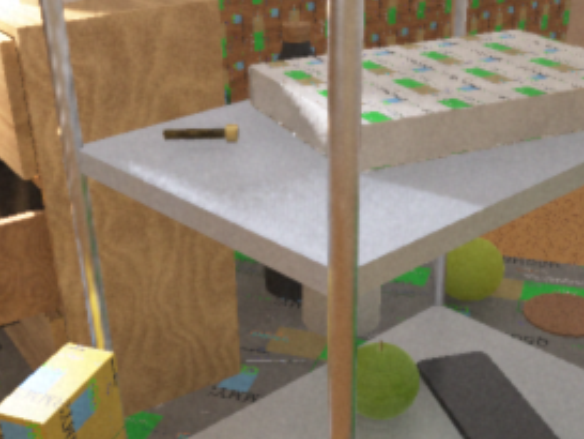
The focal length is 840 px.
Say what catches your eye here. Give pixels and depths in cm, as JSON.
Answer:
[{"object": "coaster", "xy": [565, 315], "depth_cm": 93.7}, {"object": "book", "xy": [460, 95], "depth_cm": 55.4}]

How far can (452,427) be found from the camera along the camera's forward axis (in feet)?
2.432

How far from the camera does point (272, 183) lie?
50.4cm

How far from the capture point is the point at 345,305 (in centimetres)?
39.5

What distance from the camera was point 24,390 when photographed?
1.807ft

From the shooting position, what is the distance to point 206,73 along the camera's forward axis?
71.8 centimetres

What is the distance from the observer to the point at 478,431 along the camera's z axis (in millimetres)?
722

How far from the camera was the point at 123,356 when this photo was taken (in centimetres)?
76.4

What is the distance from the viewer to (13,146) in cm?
66.9
